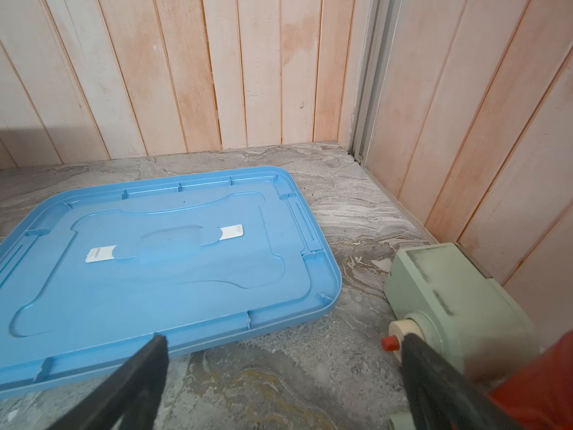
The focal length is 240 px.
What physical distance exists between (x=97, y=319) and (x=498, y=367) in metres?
0.296

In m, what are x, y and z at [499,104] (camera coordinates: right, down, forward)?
(0.231, -0.113, 0.261)

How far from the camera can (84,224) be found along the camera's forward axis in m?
0.294

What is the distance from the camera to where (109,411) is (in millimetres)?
63

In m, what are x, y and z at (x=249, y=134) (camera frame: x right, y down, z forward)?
(-0.073, -0.149, 0.468)

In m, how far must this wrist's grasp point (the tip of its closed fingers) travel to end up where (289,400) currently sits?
0.104

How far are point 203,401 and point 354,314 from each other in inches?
5.25

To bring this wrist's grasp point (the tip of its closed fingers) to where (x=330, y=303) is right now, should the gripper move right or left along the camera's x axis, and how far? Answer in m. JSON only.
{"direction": "right", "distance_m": 0.039}

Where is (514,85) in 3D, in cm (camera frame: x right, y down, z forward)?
(23.2, -12.4, 24.6)

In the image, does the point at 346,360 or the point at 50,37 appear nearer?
the point at 346,360

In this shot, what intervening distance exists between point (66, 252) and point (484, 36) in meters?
0.511

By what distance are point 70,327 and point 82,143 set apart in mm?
345

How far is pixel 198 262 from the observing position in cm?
25.2

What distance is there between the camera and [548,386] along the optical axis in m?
0.091

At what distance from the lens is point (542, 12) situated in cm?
21.8

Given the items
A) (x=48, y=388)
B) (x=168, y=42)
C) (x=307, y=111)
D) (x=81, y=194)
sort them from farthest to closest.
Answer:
1. (x=307, y=111)
2. (x=168, y=42)
3. (x=81, y=194)
4. (x=48, y=388)

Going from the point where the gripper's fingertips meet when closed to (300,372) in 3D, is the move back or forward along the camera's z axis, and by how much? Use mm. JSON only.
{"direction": "forward", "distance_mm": 88}

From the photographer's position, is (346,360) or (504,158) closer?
(346,360)

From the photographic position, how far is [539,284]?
0.809 feet

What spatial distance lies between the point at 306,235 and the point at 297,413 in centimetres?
15.6

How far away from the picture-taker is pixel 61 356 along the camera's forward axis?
0.183 m

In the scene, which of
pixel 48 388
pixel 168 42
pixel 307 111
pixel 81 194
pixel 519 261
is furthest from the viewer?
pixel 307 111

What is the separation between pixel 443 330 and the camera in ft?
0.510

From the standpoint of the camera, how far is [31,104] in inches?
14.51

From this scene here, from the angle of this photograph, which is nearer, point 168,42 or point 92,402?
point 92,402

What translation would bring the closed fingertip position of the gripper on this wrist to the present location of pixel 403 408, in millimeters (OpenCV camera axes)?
(82, 75, 73)

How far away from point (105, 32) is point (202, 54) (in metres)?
0.135
